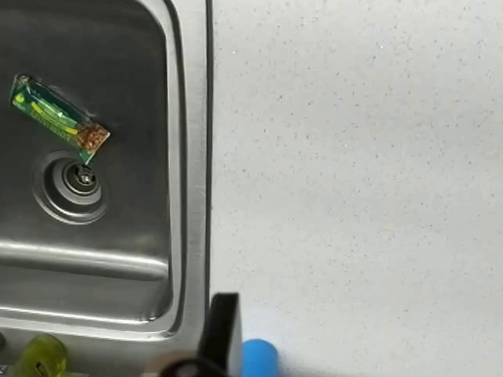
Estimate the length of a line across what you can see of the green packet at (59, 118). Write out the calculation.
Physical span ≈ 13.6 cm
Edges: (13, 82), (98, 148)
Span in pixels = sqrt((98 - 13)^2 + (148 - 82)^2) = 108 px
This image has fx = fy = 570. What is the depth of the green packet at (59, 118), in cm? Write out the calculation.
Depth = focal length * physical span / span in pixels = 570 * 13.6 / 108 = 71.8 cm
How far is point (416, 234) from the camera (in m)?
0.682
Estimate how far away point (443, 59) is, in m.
0.583
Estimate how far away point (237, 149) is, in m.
0.647
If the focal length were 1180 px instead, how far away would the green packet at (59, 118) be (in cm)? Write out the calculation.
Depth = focal length * physical span / span in pixels = 1180 * 13.6 / 108 = 148.6 cm
